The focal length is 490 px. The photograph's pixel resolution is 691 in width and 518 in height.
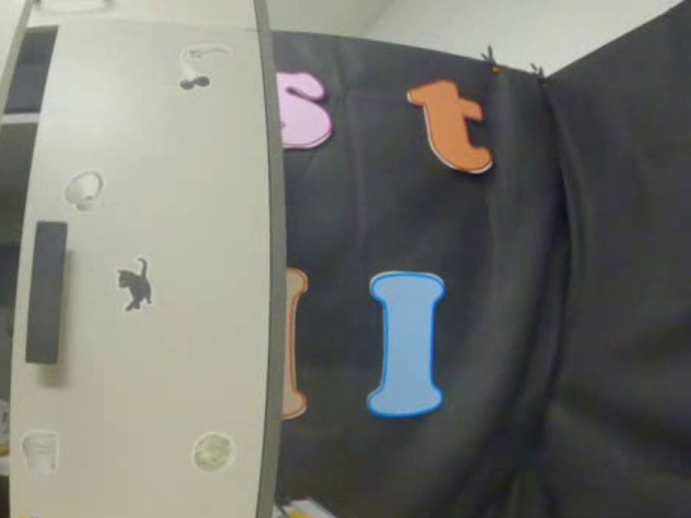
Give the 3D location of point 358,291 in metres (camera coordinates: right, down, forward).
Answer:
(0.027, 0.070, 0.943)

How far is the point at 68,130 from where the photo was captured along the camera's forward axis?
1.475 feet

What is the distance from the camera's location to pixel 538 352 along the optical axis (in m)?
1.02

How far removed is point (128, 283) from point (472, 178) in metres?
0.84

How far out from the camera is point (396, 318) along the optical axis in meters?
0.95

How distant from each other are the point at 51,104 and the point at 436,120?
0.84 meters

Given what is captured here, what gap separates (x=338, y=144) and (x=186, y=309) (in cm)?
67.3

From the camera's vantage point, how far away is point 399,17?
6.488 ft

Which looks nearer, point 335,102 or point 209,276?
point 209,276

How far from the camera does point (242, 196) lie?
0.49 meters

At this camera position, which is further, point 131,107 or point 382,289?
point 382,289

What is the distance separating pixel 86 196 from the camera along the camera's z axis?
1.426 feet

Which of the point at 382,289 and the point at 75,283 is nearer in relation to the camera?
the point at 75,283

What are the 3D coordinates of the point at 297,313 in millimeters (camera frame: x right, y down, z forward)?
(-90, 117, 903)

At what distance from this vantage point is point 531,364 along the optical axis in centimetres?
101.4

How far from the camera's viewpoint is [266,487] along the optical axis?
1.382 ft

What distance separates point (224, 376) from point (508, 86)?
45.04 inches

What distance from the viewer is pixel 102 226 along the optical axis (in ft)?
1.42

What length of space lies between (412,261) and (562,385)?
0.50m

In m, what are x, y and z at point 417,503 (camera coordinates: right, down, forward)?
(0.200, 0.565, 0.904)

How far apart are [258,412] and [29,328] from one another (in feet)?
0.80
